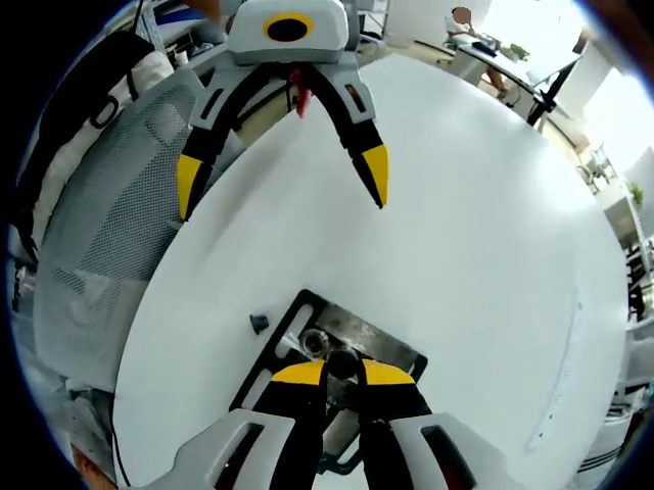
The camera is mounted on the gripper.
Input: delta depth pixel 151,265 vs pixel 218,371?
Output: Close to 49 mm.
Input: delta depth pixel 517,218 vs pixel 221,263?
Output: Close to 32 mm.
Input: delta depth pixel 229,157 vs pixel 224,384?
Output: Close to 79 mm.
